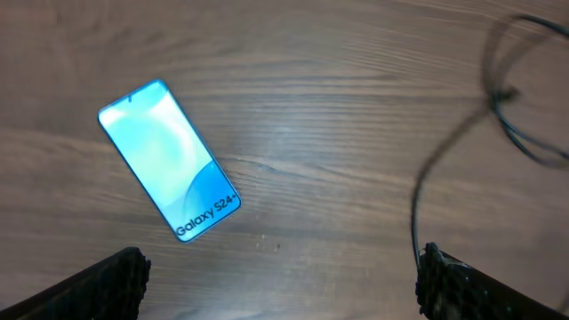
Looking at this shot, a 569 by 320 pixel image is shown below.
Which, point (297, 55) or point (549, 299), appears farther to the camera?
point (549, 299)

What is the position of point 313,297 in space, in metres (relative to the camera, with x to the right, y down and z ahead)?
(0.031, 0.152, 0.319)

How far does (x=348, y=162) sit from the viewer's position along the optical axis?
1.091ft

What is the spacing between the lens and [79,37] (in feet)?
0.957

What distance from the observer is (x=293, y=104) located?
1.067ft

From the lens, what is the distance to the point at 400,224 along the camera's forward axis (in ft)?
1.116

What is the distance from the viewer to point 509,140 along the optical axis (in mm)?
371

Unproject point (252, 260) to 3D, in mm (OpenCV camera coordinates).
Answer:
(-35, 108, 310)

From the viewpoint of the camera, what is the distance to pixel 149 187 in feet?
0.948

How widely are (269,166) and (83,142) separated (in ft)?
0.623

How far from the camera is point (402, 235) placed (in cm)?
34.0

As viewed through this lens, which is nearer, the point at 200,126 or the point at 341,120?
the point at 200,126

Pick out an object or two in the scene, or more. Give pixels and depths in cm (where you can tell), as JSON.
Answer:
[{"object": "cable", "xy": [418, 196]}, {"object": "phone", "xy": [169, 171], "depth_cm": 29.3}]

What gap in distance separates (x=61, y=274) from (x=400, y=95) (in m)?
0.410

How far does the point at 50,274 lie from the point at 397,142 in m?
0.391

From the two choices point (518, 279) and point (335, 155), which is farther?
point (518, 279)

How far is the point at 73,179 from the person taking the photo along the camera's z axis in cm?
28.4

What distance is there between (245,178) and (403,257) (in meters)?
0.207
